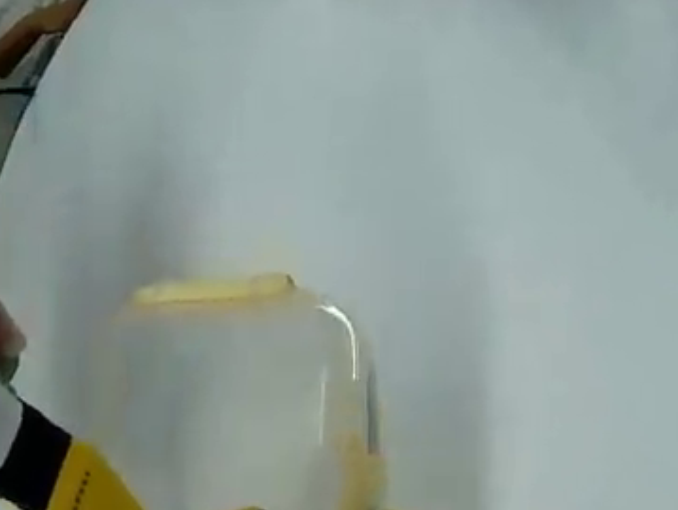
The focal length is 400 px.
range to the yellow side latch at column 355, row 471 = 7.0 inches
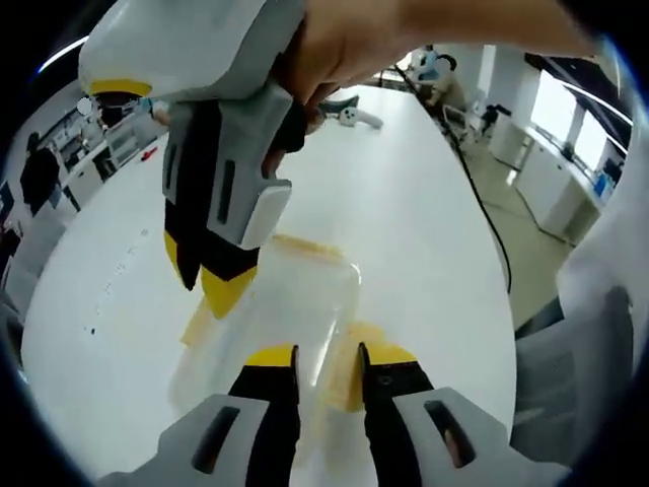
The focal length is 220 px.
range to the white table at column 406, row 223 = 12.2 inches
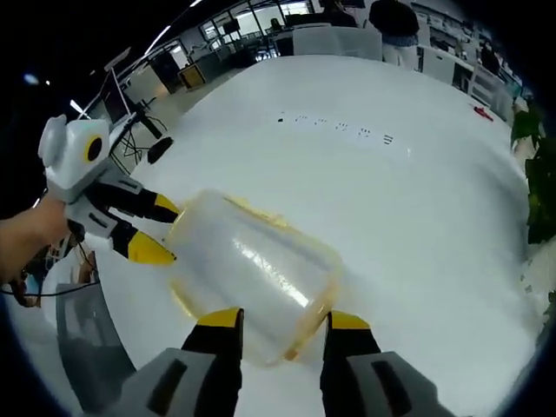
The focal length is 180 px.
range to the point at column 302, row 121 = 12.5 inches
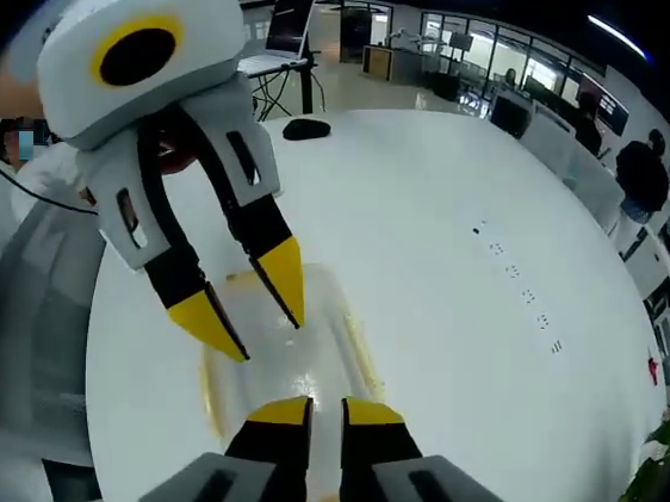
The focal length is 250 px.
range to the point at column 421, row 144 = 20.1 inches
